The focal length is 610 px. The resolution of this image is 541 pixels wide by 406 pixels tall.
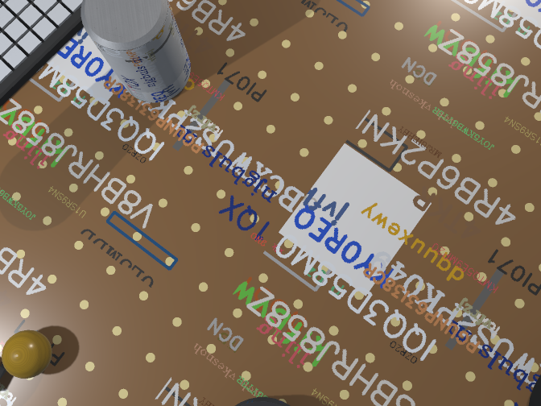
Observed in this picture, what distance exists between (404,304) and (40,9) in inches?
16.88

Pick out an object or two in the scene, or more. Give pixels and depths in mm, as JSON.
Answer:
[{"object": "ball", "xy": [26, 354], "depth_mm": 489}, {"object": "can", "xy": [139, 45], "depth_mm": 449}]

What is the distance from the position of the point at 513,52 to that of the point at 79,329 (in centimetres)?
46.3

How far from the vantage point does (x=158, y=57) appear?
18.89 inches

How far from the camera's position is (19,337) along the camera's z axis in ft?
1.627

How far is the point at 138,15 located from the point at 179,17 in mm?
137

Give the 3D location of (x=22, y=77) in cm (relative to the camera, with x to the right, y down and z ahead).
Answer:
(-23.0, -11.6, 56.0)

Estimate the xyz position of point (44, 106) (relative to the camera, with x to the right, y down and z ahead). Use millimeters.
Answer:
(-212, -90, 567)

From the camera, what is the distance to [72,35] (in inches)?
22.63

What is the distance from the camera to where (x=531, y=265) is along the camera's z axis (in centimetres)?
53.1

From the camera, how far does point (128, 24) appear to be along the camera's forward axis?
44.8 cm

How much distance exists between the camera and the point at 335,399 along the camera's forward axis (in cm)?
51.4

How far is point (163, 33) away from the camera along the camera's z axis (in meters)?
0.459

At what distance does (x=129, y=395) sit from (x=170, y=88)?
269 millimetres

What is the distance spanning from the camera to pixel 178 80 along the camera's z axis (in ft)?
1.771
